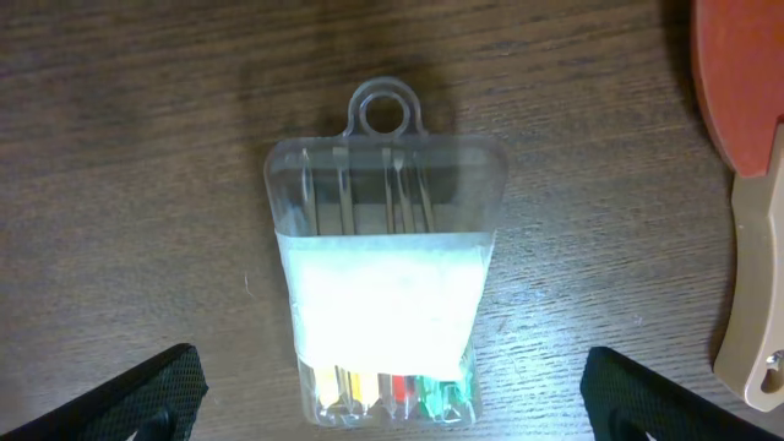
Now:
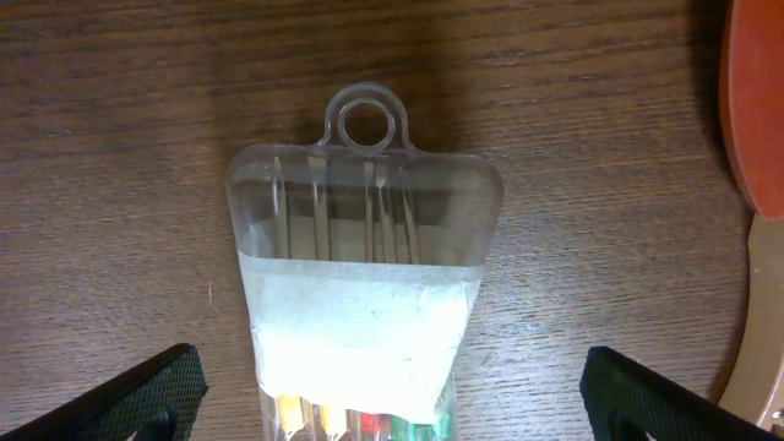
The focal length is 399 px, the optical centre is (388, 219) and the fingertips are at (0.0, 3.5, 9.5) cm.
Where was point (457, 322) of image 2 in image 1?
[475, 283]
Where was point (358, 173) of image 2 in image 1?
[377, 158]
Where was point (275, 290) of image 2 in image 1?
[313, 266]
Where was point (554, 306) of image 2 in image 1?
[559, 273]
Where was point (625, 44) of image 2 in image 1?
[606, 30]
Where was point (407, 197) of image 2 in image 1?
[422, 178]
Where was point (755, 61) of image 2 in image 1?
[720, 36]
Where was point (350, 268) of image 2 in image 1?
[379, 241]
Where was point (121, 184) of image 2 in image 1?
[163, 186]
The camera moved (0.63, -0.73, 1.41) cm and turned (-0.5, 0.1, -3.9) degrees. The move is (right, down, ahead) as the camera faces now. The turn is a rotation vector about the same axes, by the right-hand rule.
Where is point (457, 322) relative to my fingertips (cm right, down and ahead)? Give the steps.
In image 1: (475, 283)
Lens distortion: small
Without the rotation = (475, 283) rotated by (0.5, -0.1, 3.9) degrees = (470, 285)
Parallax in y = 285 - 322 = -37 px
Pixels from centre = 285 - 219 = 66 px
Depth = (focal length · move down - pixels from centre · move ahead) / parallax = (399 · (-0.73) - 66 · 1.41) / (-37) = (-291.27 - 93.06) / (-37) = -384.33 / (-37) = 10.4 cm
Right of the camera = (x - centre x) · depth / focal length = (457 - 388) · 10.4 / 399 = 1.8 cm
Down from the camera = (y - centre y) · depth / focal length = (322 - 219) · 10.4 / 399 = 2.7 cm
Offset = (right, down, depth) - fingertips = (1.8, 2.7, 10.4) - (0.0, 3.5, 9.5) = (1.8, -0.8, 0.9) cm
Between the fingers? maybe
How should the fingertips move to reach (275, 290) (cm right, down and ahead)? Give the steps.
In image 1: (313, 266)
Lens distortion: small
Without the rotation = (313, 266) rotated by (0.5, -0.1, 3.9) degrees = (309, 257)
Parallax in x = 309 - 275 = 34 px
Pixels from centre = 309 - 388 = -79 px
Depth = (focal length · move right - pixels from centre · move ahead) / parallax = (399 · 0.63 - (-79) · 1.41) / 34 = (251.37 - (-111.39)) / 34 = 362.76 / 34 = 10.7 cm
Right of the camera = (x - centre x) · depth / focal length = (275 - 388) · 10.7 / 399 = -3.0 cm
Down from the camera = (y - centre y) · depth / focal length = (290 - 219) · 10.7 / 399 = 1.9 cm
Offset = (right, down, depth) - fingertips = (-3.0, 1.9, 10.7) - (0.0, 3.5, 9.5) = (-3.0, -1.6, 1.2) cm
Between the fingers? no
